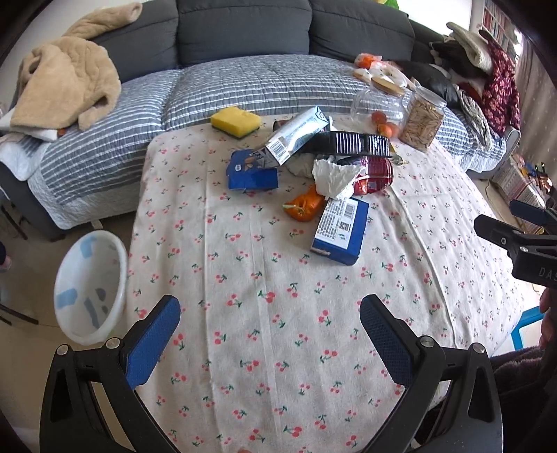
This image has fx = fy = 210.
Tell me the distance from the camera to the point at [333, 210]. I need it in centimeters. Tell me briefly.
Answer: Approximately 25.6 cm.
Which of the point at [304, 213] and the point at [172, 283] is at the greater distance from the camera? Answer in a sentence.
Answer: The point at [304, 213] lies farther out.
How far is the point at [173, 109] from me, looking through this camera? I need it in centimeters. Tell me briefly.
Answer: Approximately 39.7 cm.
Tell me the distance from the viewpoint to the point at [344, 200]. I need it in centimeters. Tell me briefly.
Answer: Somewhere near 26.6 cm.
Quick one: depth of the point at [211, 133]? I need it in centimeters. Tell me briefly.
Answer: Around 37.5 cm.
What is the distance between the camera and the point at [425, 267]? I need it in centimeters. Answer in a sentence.
Answer: The point at [425, 267] sits about 23.3 cm away.
